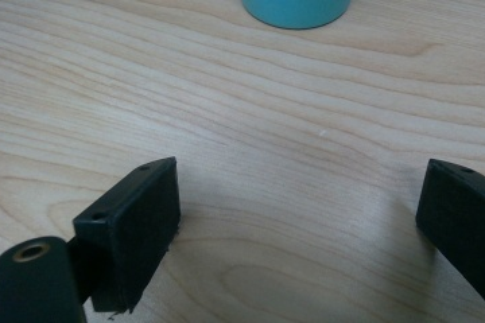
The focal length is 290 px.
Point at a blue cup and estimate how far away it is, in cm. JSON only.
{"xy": [286, 14], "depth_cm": 13.6}
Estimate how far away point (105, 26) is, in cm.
14.6
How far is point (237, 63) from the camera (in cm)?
13.3
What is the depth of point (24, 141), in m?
0.115
